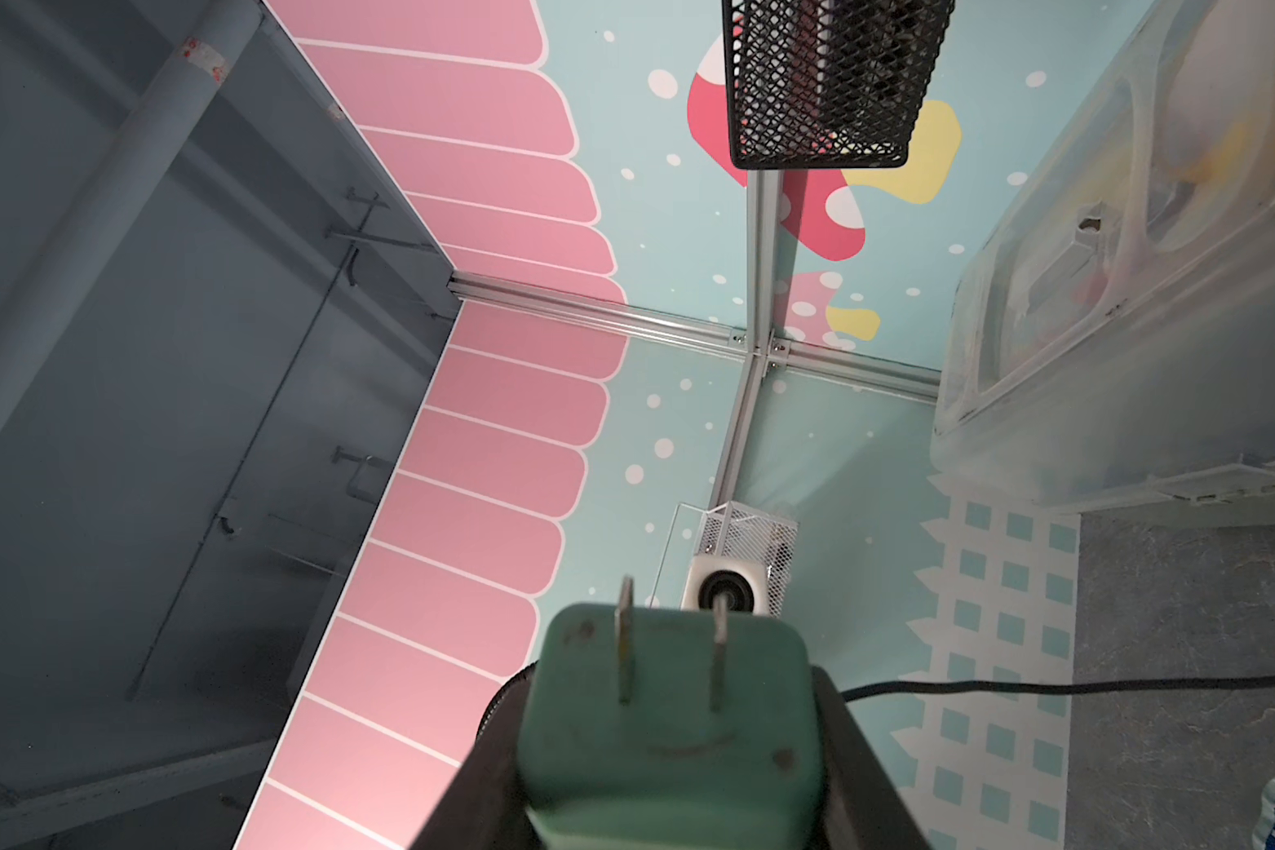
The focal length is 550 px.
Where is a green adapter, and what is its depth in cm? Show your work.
Position in the image: (670, 726)
Endpoints: (519, 738), (822, 772)
Size in pixels = sqrt((822 - 519)^2 + (772 - 738)^2) = 305 px
True size ≈ 4.0 cm
Depth = focal length * true size / size in pixels = 550 * 4.0 / 305 = 7.2 cm
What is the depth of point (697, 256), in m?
0.702
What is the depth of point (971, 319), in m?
0.458
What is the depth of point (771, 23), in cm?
20.9
